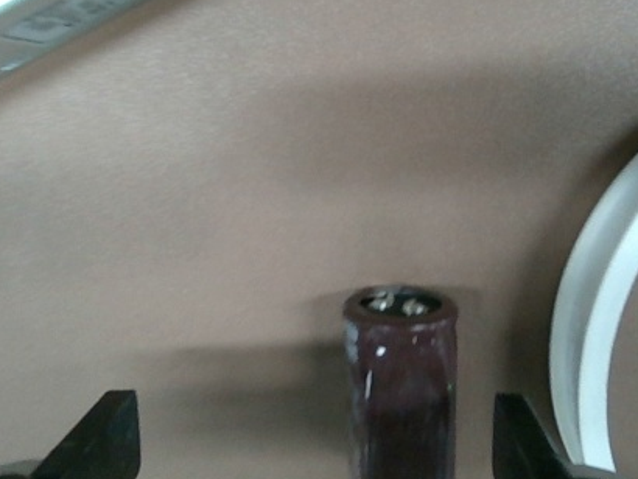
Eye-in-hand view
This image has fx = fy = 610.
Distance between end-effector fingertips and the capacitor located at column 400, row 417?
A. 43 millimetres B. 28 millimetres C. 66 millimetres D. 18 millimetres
B
